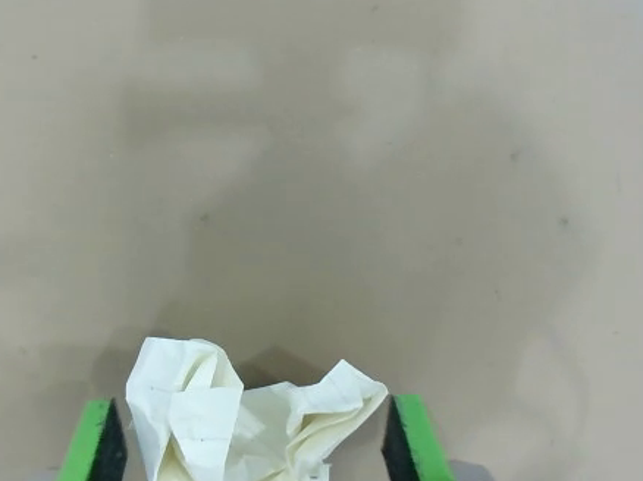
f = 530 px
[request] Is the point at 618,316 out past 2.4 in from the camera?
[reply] Yes
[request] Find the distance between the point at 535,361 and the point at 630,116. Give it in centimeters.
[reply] 7.9 cm
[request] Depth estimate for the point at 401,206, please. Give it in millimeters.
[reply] 139 mm
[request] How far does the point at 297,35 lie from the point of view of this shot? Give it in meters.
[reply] 0.125 m
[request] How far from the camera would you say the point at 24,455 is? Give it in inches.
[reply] 6.3 in
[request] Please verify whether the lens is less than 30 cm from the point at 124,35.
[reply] Yes
